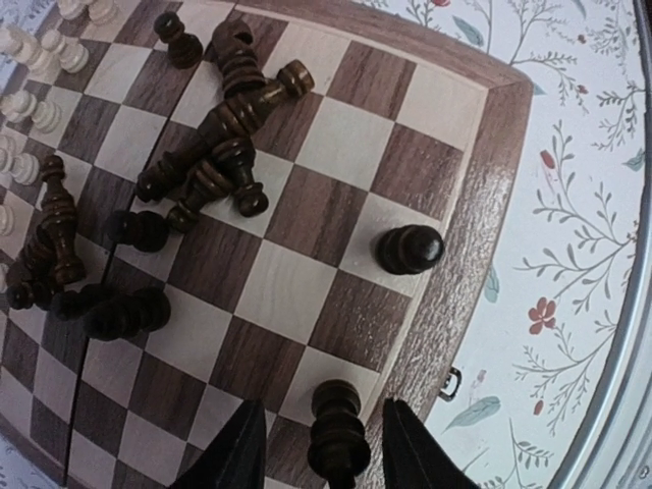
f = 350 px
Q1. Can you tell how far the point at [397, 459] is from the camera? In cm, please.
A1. It's 8 cm away.

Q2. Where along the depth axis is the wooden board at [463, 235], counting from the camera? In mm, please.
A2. About 125 mm.

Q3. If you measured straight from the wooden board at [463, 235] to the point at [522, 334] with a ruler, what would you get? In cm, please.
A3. 7 cm

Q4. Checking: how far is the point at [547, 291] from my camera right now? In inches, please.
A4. Roughly 6 in from the viewpoint.

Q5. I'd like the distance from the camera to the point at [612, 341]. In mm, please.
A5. I'd say 142 mm.

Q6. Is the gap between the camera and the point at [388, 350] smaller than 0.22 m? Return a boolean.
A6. True

